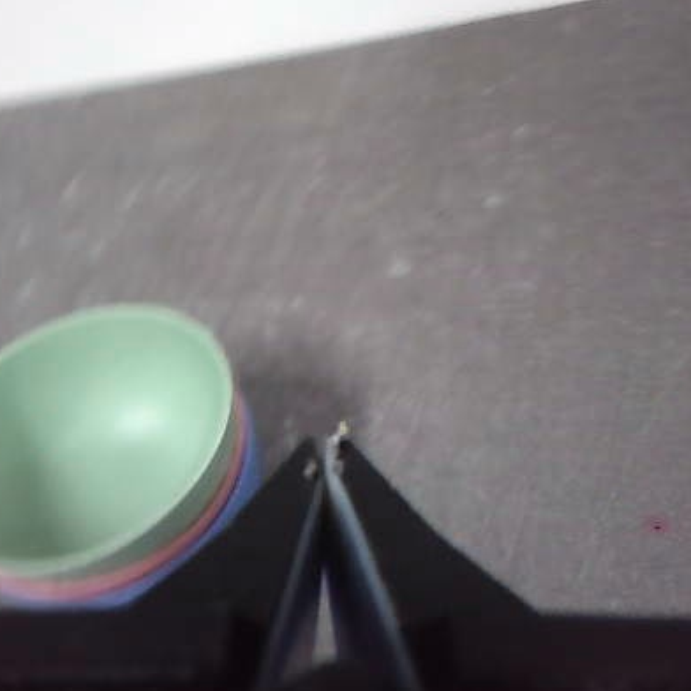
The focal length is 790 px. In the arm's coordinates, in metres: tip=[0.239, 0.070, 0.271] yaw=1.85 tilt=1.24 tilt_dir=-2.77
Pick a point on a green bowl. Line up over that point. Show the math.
Green bowl: pixel (78, 434)
Going straight down, the gripper lands: below the picture
Offset right in the picture ~ -0.203 m
Offset up in the picture ~ 0.216 m
Picture right, in the arm's axes = (cos(yaw), sin(yaw)) = (cos(1.85), sin(1.85)) = (-0.276, 0.961)
Picture up, in the arm's axes = (-sin(yaw), cos(yaw)) = (-0.961, -0.276)
Move = offset right * picture right + offset up * picture up = -0.203 * (-0.276, 0.961) + 0.216 * (-0.961, -0.276) = (-0.152, -0.255) m
New position = tip + move = (0.239, 0.070) + (-0.152, -0.255) = (0.087, -0.185) m
Distance to move = sqrt((-0.152)**2 + (-0.255)**2) = 0.297 m
Lined up to begin with (within 0.02 m)? 0.297 >= 0.02, so no
